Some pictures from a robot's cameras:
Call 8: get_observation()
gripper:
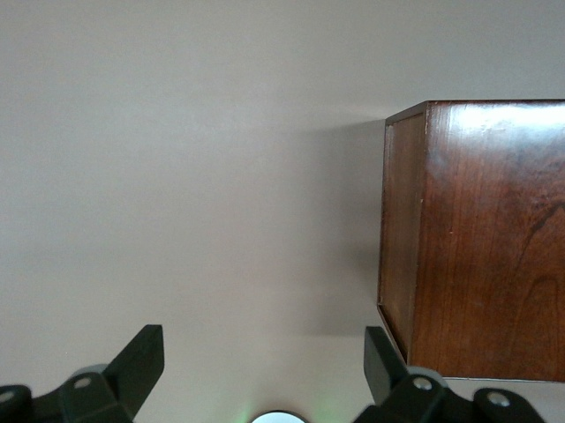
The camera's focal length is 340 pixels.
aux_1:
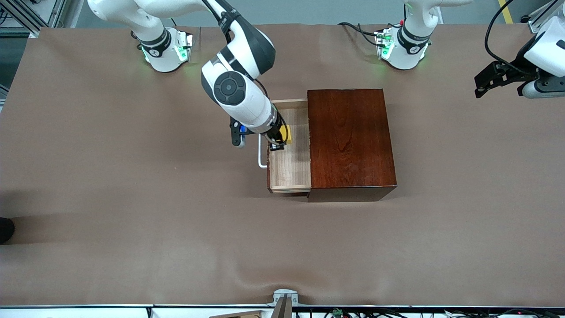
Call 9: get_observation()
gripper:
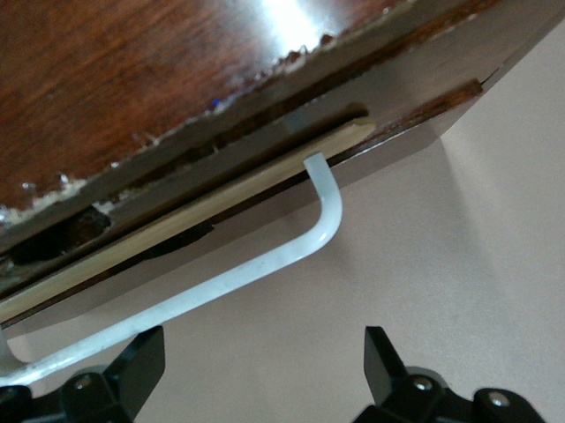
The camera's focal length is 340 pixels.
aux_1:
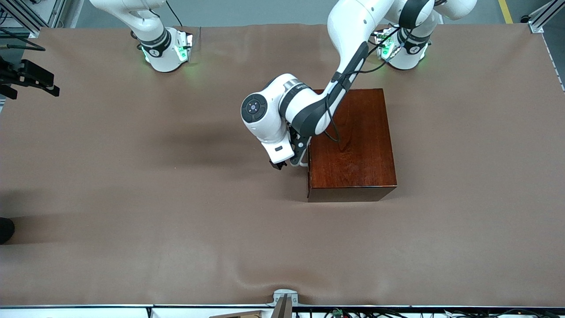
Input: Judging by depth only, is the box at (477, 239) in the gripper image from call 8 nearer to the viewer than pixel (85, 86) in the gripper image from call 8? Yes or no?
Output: yes
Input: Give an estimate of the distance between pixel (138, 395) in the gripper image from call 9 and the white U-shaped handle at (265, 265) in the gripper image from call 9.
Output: 7.1 cm
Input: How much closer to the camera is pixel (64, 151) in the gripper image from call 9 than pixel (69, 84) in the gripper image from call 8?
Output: 53.2 cm
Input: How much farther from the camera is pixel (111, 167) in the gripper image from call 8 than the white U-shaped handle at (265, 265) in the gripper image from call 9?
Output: 50.8 cm
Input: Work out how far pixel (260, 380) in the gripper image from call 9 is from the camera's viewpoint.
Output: 27.3 cm
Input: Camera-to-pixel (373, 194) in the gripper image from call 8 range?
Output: 60.7 cm
